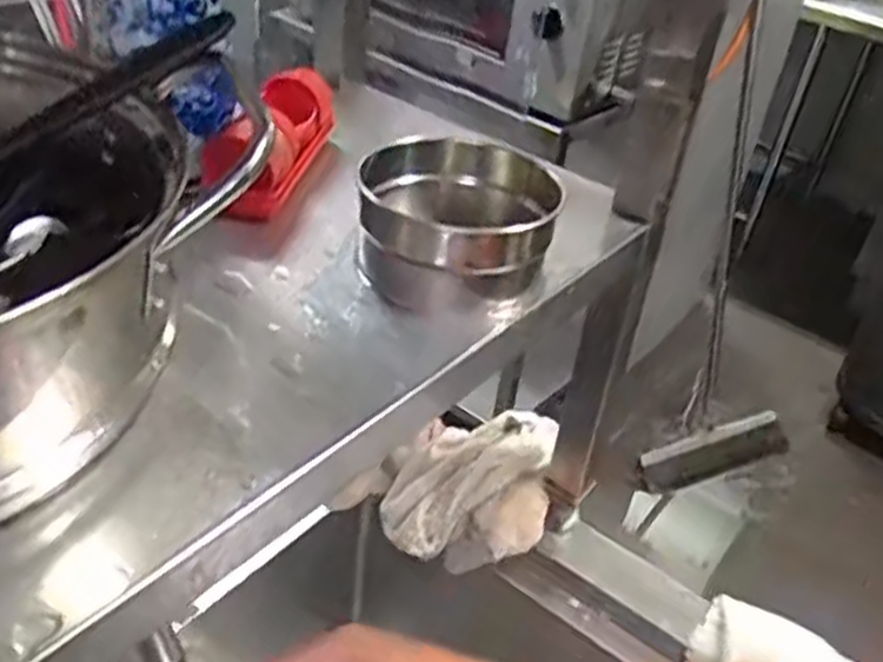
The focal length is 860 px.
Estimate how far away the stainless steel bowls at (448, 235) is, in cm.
46.7
